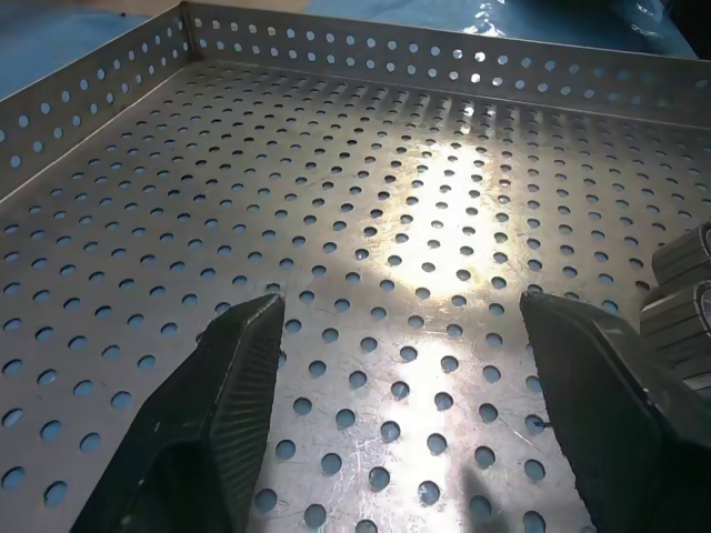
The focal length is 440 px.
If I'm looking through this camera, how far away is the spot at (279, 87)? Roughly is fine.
33 cm.

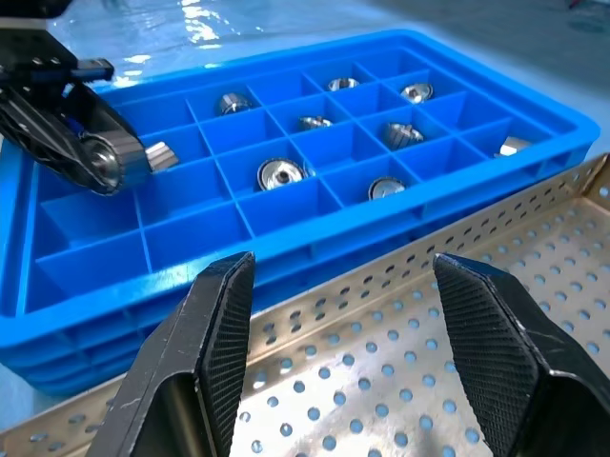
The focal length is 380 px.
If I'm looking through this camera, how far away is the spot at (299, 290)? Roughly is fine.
22 cm.

